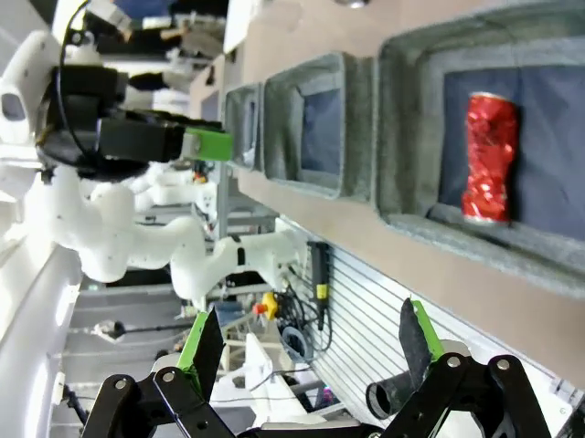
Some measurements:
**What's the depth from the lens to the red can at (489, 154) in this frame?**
approx. 27.4 cm

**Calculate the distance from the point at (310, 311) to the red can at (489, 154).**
approx. 80.8 cm

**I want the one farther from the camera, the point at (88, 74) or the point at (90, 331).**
the point at (90, 331)

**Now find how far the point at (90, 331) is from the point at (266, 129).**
approx. 449.2 cm

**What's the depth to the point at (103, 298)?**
approx. 486.9 cm

